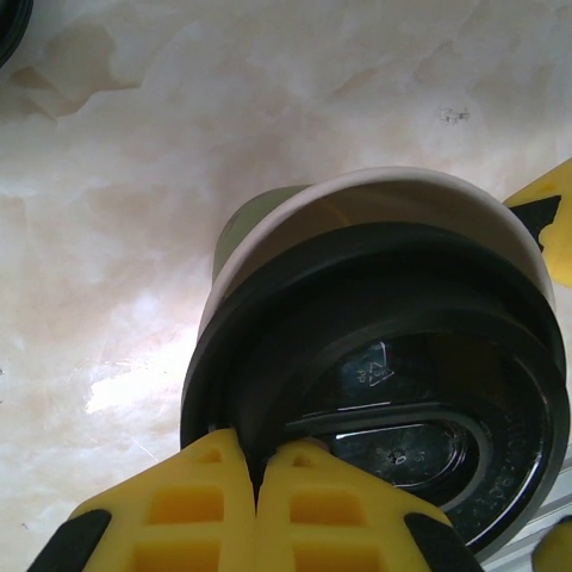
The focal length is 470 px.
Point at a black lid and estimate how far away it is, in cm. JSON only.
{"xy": [393, 342], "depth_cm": 8.7}
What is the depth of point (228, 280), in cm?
10.4
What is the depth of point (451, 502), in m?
0.102
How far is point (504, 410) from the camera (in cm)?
9.4
